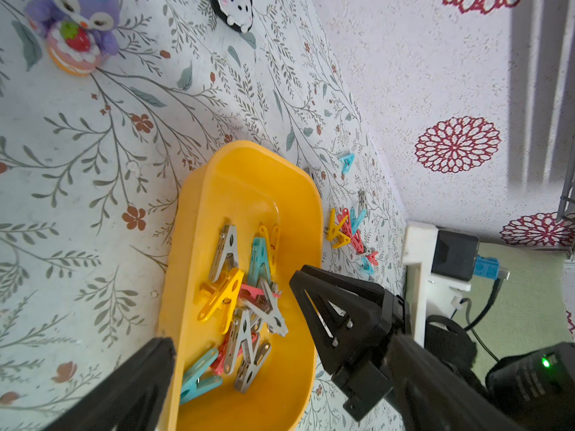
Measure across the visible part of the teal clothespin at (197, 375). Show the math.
Actual span ≈ 2.7 cm
Edges: (193, 365), (206, 392)
Apparent span = √((206 - 193)² + (392 - 365)²) = 30 px
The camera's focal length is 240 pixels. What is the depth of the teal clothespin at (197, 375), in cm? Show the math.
Depth = focal length × actual span / apparent span = 240 × 2.7 / 30 = 21.6 cm
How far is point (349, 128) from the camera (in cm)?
52.0
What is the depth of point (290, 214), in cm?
31.1
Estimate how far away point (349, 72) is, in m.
0.541
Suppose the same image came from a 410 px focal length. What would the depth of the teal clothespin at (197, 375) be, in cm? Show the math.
Depth = focal length × actual span / apparent span = 410 × 2.7 / 30 = 36.9 cm
